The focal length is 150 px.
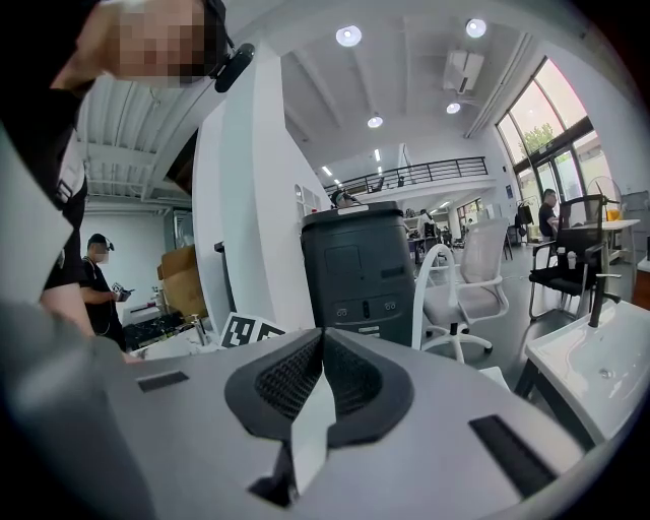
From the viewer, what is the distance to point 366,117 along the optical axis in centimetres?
404.2

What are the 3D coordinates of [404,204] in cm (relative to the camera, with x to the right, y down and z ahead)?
(296.9, -192.1, 528.5)

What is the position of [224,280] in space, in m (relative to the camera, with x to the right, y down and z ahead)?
(-0.741, 0.186, 1.004)

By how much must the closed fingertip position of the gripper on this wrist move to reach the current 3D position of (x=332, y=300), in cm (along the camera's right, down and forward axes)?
(3.8, 15.6, 59.7)

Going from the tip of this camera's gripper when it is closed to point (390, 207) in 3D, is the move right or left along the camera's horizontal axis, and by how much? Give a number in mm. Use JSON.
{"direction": "right", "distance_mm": 281}

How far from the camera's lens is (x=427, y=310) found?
2.489ft

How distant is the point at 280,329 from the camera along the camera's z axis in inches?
9.05

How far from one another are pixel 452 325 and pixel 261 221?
125.4 cm

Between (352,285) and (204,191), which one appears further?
(204,191)

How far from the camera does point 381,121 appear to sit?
398.4 cm

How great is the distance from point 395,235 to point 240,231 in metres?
0.64

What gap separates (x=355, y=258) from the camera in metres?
0.67

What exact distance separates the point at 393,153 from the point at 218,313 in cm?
673.3

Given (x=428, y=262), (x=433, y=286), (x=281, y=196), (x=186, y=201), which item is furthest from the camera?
(x=186, y=201)

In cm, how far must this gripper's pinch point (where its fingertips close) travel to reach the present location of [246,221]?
46.6

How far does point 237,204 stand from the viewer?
472 mm

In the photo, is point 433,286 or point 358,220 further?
point 433,286

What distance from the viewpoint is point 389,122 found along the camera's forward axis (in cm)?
407.1

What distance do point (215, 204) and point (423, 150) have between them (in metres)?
6.47

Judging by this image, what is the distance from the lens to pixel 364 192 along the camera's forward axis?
214.39 inches

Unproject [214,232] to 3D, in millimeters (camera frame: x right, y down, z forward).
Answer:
(-917, -193, 1102)

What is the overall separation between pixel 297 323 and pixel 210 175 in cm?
141.9

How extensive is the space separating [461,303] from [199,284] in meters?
1.82

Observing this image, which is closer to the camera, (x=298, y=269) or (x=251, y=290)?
(x=251, y=290)

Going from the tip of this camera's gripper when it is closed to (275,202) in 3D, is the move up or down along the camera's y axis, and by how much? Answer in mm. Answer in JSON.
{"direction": "up", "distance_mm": 247}

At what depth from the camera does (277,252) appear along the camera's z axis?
516 mm

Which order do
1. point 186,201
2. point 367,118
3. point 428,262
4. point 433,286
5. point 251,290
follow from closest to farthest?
1. point 428,262
2. point 251,290
3. point 433,286
4. point 186,201
5. point 367,118
